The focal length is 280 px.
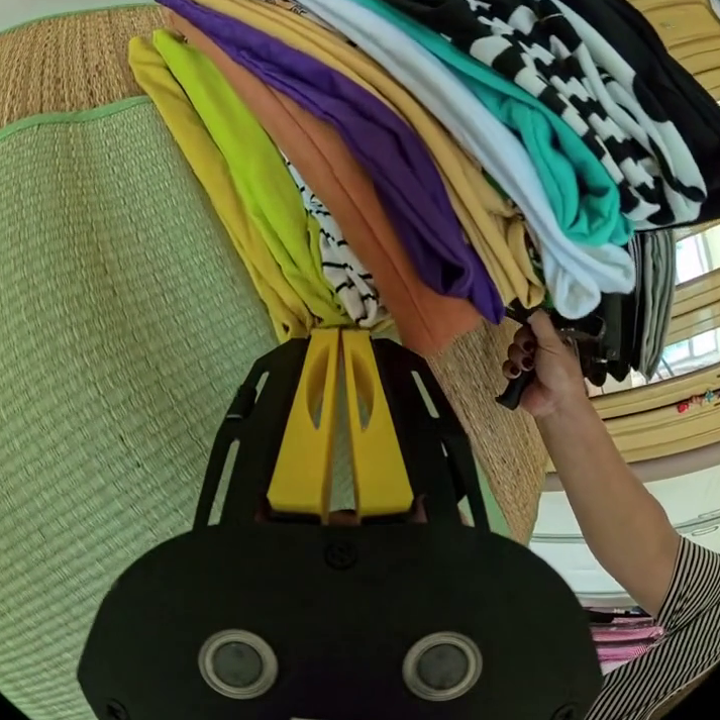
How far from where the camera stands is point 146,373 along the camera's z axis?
0.128 meters

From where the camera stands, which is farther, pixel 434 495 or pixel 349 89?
pixel 349 89

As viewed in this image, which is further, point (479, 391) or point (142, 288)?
point (479, 391)

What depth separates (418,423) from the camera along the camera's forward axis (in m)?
0.084

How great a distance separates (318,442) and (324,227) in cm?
15.1

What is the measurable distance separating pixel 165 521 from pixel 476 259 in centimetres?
21.5

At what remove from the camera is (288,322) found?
0.598 ft

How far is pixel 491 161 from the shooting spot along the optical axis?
97 millimetres

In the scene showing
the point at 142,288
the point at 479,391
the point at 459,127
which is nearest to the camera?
the point at 459,127

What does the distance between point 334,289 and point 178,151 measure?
169 millimetres

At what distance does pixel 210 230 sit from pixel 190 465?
0.500ft

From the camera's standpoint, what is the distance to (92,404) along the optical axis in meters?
0.104

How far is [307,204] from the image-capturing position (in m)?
0.176

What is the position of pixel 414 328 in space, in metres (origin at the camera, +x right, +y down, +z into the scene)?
(0.031, -0.017, 0.156)

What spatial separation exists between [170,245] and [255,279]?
0.207 ft

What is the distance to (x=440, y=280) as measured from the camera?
12.5cm

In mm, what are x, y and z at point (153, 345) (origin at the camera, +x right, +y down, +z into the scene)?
(-115, -6, 133)

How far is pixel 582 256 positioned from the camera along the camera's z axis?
0.094 meters

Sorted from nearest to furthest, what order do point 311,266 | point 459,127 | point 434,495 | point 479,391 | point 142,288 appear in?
1. point 434,495
2. point 459,127
3. point 142,288
4. point 311,266
5. point 479,391

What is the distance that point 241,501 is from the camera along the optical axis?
61 mm

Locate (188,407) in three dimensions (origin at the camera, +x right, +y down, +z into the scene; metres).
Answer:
(-0.096, 0.028, 0.141)

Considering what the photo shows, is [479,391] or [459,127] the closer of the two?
[459,127]

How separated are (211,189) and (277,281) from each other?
87 millimetres
